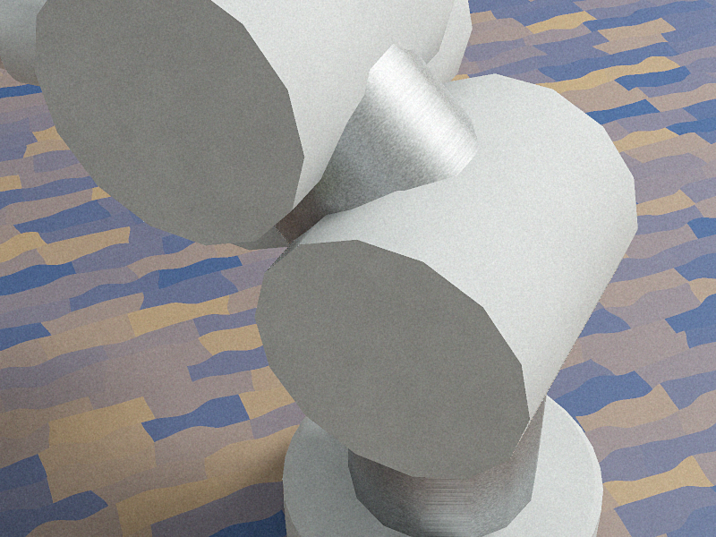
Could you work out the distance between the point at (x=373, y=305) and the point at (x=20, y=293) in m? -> 0.337 metres.
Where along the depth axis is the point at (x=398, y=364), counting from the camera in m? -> 0.443 metres.
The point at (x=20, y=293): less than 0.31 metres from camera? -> Nope.
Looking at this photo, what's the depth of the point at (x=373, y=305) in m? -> 0.431 metres.
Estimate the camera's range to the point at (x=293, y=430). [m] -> 0.625 metres.
